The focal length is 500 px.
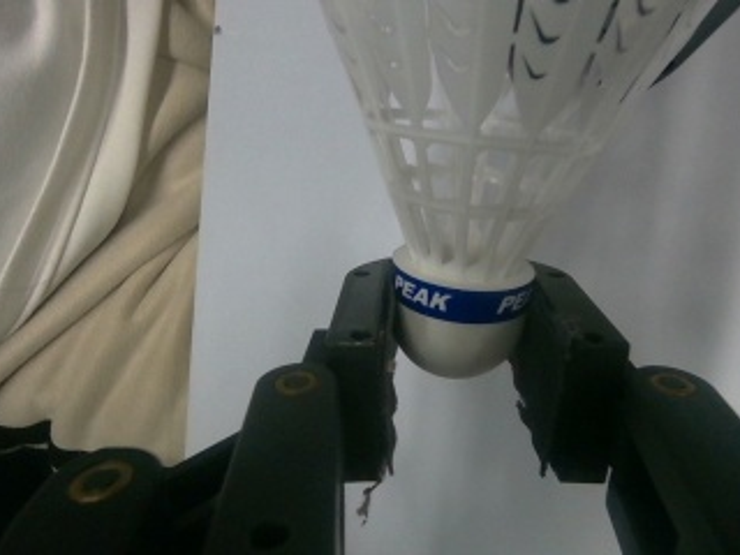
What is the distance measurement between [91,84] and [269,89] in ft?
0.260

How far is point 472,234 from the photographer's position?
0.219ft

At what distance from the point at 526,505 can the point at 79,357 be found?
0.200 m

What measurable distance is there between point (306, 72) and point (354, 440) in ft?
0.436

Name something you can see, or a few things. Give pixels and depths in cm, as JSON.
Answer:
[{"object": "shuttlecock", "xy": [470, 174], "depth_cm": 6.0}]

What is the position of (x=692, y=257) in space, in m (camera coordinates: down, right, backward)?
(-0.007, 0.112, -0.167)

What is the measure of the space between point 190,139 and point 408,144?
18.9 centimetres

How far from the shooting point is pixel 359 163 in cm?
16.8

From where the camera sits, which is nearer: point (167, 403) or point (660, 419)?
point (660, 419)

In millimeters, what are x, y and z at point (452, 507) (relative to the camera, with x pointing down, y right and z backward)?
(84, 30, -181)

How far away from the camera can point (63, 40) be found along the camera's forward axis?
0.617 ft

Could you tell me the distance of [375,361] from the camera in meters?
0.068

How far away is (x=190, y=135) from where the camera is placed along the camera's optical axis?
0.227 meters

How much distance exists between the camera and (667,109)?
0.162 metres

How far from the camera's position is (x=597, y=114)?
57mm

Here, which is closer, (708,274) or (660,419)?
(660,419)

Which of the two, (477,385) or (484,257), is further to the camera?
(477,385)

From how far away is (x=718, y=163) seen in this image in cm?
16.3
